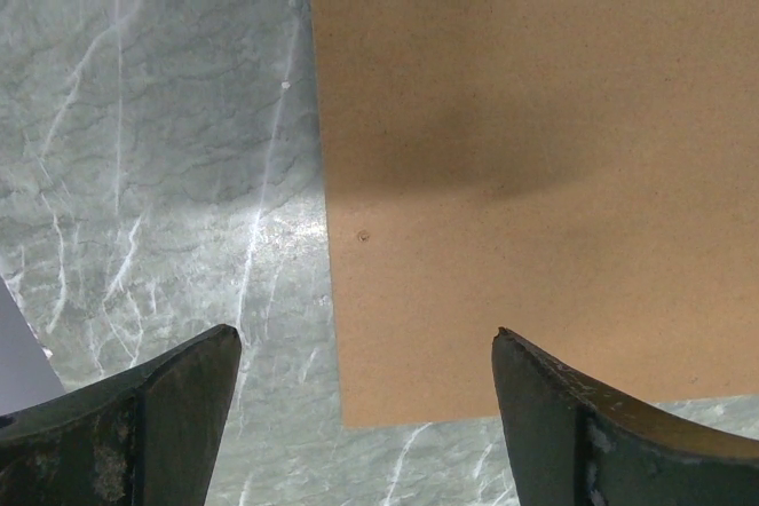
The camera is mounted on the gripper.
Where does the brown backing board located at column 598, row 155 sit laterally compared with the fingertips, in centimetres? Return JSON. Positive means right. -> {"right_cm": 8.7}
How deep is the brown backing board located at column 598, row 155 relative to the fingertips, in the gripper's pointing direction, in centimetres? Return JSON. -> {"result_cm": 7.4}
